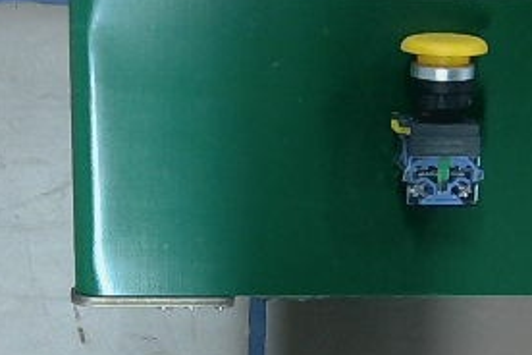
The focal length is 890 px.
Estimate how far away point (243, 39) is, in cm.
42.4
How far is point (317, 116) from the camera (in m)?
0.431
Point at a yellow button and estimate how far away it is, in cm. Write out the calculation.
Pixel: (440, 49)
Edges: (401, 50), (488, 50)
Size in the image = 488 - 401 = 87 px
Actual size ~ 4.1 cm
Depth = focal length * actual size / size in the image = 890 * 4.1 / 87 = 41.9 cm
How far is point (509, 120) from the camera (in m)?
0.434
